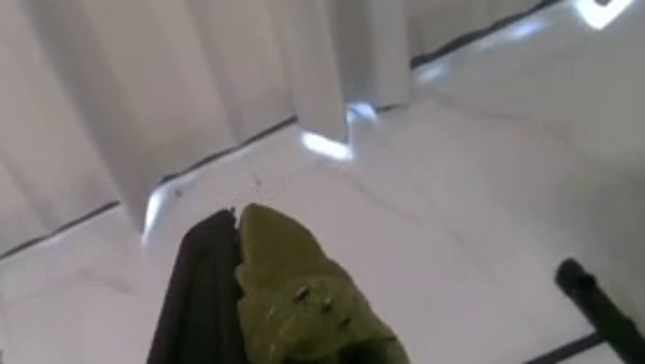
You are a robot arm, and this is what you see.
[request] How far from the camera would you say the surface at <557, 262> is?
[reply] 1279mm
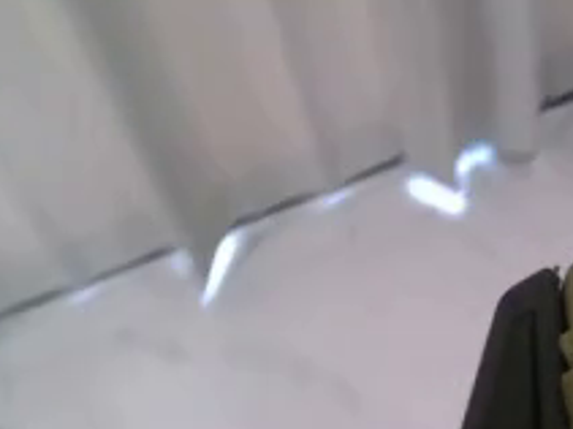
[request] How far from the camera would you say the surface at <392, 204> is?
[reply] 1433mm
